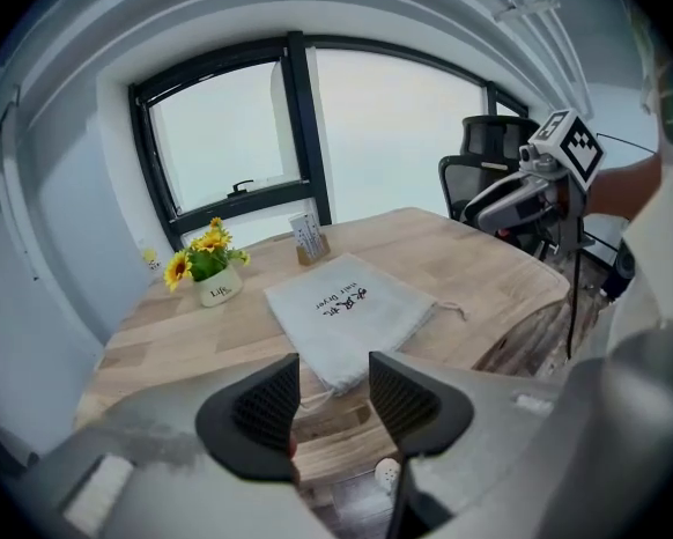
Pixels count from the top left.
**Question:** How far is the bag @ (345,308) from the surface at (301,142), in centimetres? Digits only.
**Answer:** 87.6

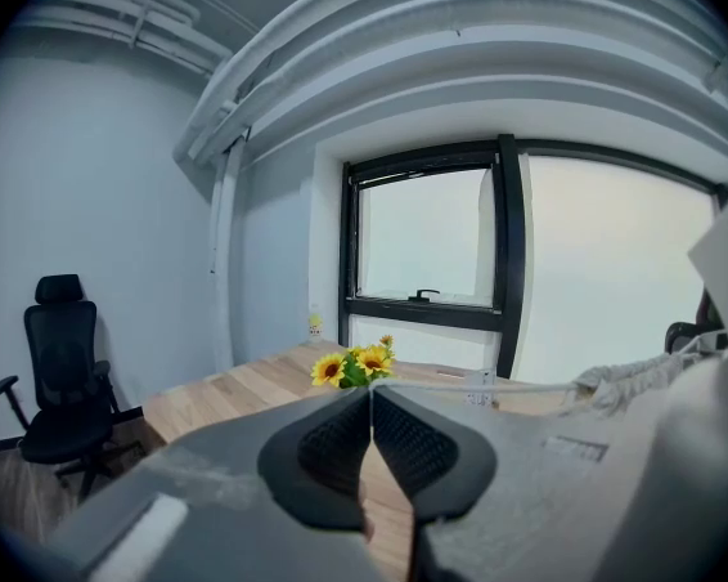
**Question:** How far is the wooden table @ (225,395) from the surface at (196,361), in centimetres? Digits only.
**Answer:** 129.4

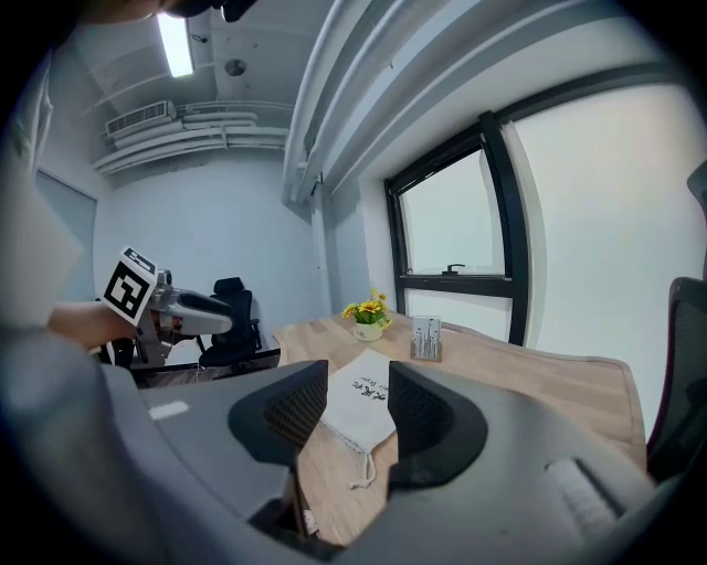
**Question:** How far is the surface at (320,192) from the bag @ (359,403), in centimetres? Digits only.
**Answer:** 190.3

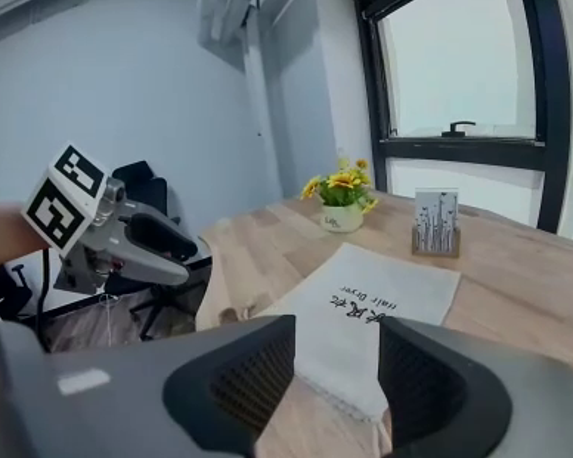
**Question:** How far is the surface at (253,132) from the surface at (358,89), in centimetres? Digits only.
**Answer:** 114.8

